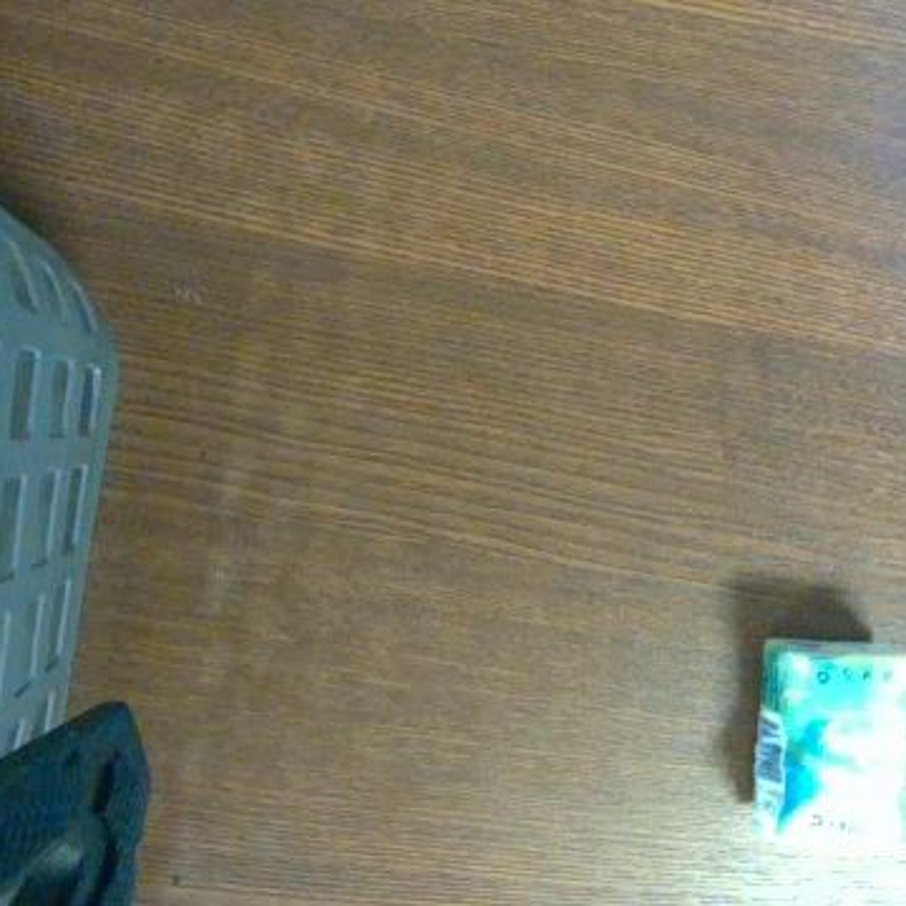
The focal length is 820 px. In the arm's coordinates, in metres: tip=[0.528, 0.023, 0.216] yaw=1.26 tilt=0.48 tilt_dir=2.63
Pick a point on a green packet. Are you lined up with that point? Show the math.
Green packet: at (834, 708)
Where the gripper would land: (491, 546)
Offset right in the image ≈ 0.125 m
Offset up in the image ≈ -0.056 m
Image right, in the arm's axes = (cos(yaw), sin(yaw)) = (cos(1.26), sin(1.26)) = (0.306, 0.952)
Image up, in the arm's axes = (-sin(yaw), cos(yaw)) = (-0.952, 0.306)
Move = offset right · image right + offset up · image up = 0.125 · (0.306, 0.952) + (-0.056) · (-0.952, 0.306) = (0.092, 0.102) m
Goal = tip + move = (0.528, 0.023) + (0.092, 0.102) = (0.620, 0.125) m
Length of the move = √(0.092² + 0.102²) = 0.137 m
Lined up (within 0.02 m)? 0.137 ≥ 0.02, so no
